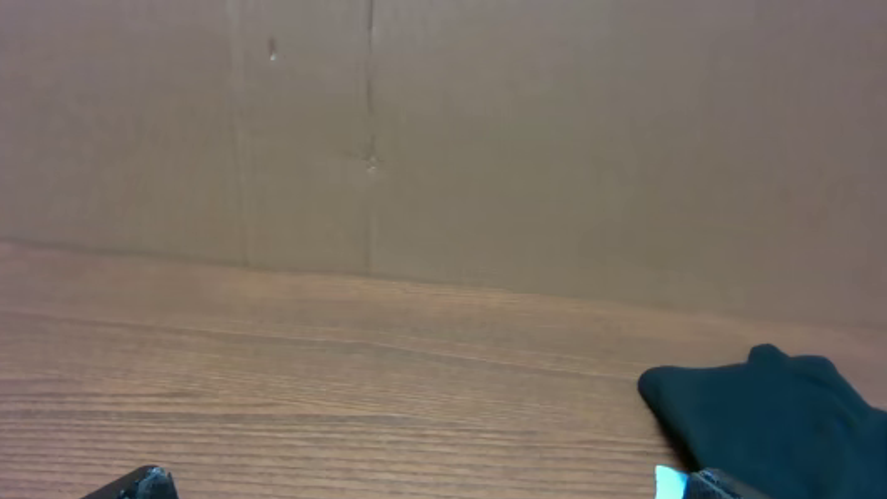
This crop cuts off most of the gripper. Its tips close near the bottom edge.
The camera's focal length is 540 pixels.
- lateral move to align with the black cloth at (x=772, y=423) (inches): right 9.4
